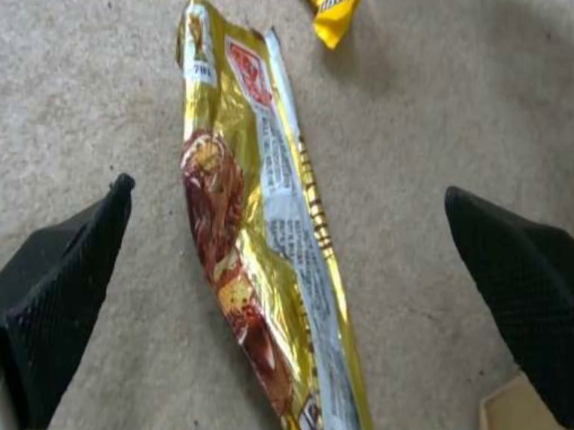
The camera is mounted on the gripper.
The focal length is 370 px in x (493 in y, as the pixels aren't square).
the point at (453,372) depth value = 19 cm
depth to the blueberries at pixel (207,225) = Not found
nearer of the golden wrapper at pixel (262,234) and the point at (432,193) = The golden wrapper at pixel (262,234)
